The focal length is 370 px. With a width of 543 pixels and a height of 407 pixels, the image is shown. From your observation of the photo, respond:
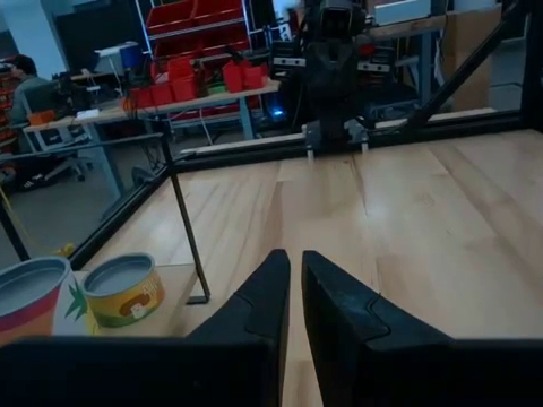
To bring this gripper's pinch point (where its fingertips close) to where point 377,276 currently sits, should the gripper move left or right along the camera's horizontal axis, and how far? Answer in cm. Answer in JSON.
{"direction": "right", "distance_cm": 10.0}

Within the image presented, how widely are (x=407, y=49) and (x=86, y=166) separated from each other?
340.1 cm

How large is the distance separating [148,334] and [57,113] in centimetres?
274.1

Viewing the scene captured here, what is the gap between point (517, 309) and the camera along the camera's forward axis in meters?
0.31

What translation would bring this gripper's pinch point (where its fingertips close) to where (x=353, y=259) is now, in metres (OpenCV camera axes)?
(0.083, 0.043, 0.303)

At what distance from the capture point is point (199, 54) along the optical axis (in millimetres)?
3674

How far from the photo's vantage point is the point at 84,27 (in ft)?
13.71

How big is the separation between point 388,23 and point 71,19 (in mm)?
3803

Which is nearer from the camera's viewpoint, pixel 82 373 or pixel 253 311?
pixel 82 373

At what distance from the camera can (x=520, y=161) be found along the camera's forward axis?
568mm

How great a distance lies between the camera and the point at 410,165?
623mm

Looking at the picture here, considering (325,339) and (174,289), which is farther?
(174,289)

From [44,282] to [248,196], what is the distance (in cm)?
40.5

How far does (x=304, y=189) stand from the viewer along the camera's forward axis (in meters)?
0.61

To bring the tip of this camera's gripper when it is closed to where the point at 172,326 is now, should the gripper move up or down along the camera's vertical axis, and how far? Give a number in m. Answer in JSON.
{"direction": "down", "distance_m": 0.083}

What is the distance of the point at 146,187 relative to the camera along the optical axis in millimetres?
709

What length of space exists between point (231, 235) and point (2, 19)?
5.14 meters

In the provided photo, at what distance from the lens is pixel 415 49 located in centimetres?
220.9

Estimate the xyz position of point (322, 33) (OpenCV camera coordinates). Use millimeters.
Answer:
(78, -257, 555)

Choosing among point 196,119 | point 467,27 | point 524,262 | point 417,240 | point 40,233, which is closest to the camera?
point 524,262

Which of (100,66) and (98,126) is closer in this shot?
(98,126)

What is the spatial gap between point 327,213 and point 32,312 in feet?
1.26

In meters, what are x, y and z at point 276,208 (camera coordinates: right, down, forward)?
(0.008, 0.008, 0.562)

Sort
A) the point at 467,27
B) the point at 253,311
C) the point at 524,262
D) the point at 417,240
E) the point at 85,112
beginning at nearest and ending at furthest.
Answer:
the point at 253,311, the point at 524,262, the point at 417,240, the point at 85,112, the point at 467,27

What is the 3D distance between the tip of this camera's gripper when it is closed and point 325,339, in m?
0.03

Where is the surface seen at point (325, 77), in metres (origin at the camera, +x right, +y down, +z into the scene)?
(0.077, -0.180, 0.526)

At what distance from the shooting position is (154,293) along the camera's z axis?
318mm
